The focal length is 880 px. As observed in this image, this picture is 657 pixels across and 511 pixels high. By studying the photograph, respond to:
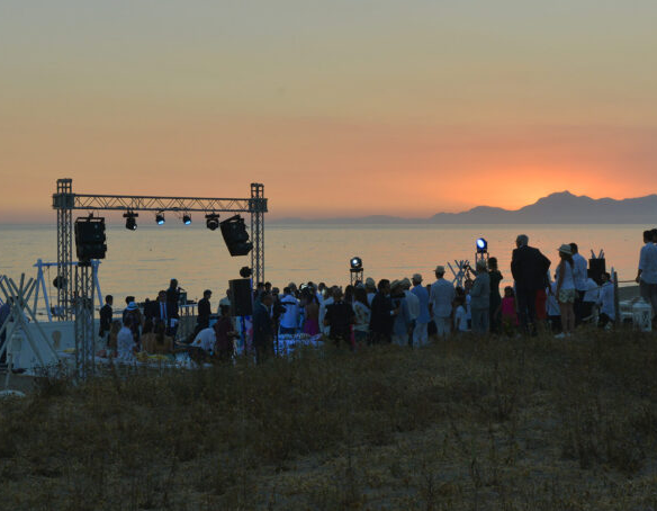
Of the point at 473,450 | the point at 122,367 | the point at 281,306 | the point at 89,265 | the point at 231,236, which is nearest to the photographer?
the point at 473,450

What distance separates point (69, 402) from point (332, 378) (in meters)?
3.43

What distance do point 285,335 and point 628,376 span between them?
9.40 metres

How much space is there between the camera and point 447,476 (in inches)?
309

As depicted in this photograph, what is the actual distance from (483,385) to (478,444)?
2.47 meters

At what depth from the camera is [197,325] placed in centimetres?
2056

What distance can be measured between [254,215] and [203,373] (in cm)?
1549

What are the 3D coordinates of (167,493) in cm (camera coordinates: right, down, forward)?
(-130, 191, 721)

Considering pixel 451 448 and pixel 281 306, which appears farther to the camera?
pixel 281 306

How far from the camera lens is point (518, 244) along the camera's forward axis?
49.6 ft

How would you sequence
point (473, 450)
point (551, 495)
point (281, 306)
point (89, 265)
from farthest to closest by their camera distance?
point (281, 306) > point (89, 265) > point (473, 450) > point (551, 495)

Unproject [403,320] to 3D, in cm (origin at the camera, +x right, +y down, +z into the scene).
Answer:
(140, 121, 1658)

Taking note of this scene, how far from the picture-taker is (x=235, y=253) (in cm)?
2509

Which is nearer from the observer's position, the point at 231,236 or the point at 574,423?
the point at 574,423

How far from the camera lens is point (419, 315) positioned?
1698cm

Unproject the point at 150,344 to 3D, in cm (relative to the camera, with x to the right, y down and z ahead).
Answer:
(-395, 198, 1972)

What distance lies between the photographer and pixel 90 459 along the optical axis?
28.2ft

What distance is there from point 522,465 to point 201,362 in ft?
22.8

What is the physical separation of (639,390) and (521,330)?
192 inches

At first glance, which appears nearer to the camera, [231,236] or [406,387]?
[406,387]

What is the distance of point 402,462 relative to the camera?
834 cm

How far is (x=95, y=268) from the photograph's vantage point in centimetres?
2377

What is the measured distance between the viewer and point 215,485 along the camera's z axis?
25.3 feet
